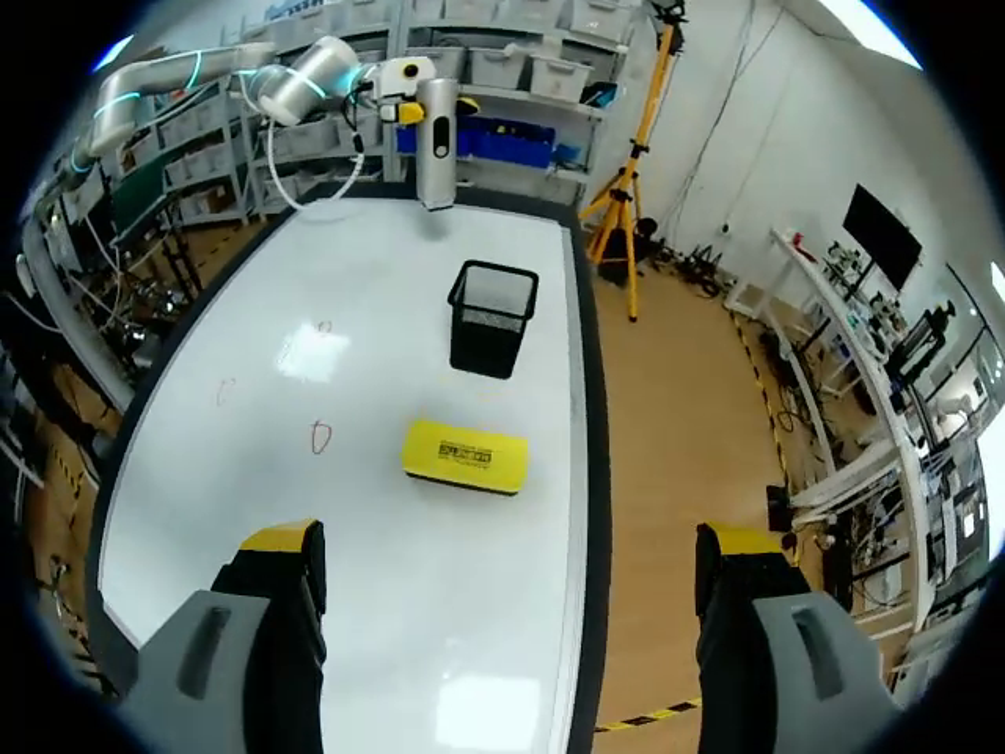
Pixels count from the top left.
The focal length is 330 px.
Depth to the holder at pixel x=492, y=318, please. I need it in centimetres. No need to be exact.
30cm
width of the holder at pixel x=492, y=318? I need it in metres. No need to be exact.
0.07m
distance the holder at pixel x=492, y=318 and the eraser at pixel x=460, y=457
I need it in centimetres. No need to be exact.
13cm
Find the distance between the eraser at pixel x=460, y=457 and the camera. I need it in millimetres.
279mm
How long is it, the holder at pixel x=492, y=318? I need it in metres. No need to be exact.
0.12m
